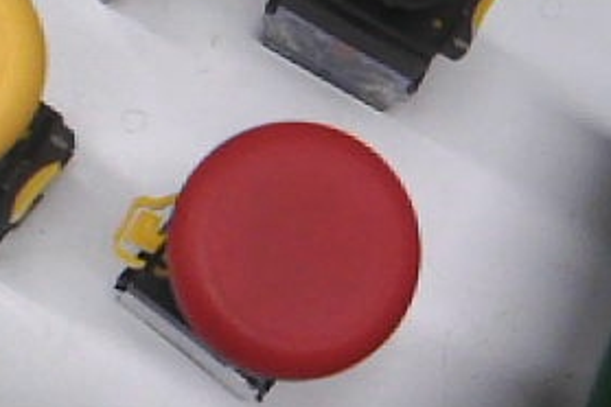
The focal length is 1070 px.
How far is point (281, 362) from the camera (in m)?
0.15
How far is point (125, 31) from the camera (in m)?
0.24
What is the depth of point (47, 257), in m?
0.22
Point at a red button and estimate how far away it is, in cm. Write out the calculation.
Pixel: (294, 230)
Opposite edges: (293, 123), (293, 377)
Span in pixels = 377 - 123 = 254 px
Real span ≈ 3.8 cm
Distance from the camera = focal length · real span / span in pixels = 1070 · 3.8 / 254 = 16.0 cm
